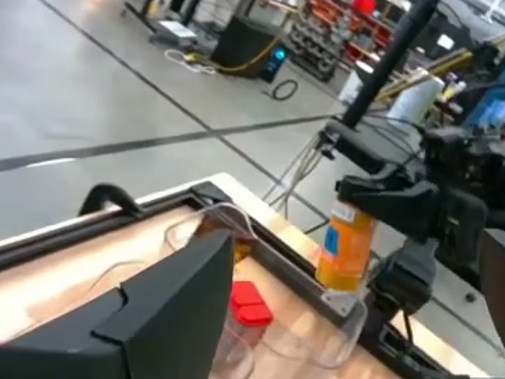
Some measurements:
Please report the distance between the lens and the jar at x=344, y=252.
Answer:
Somewhere near 46.1 cm.
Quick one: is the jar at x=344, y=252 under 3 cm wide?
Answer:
no
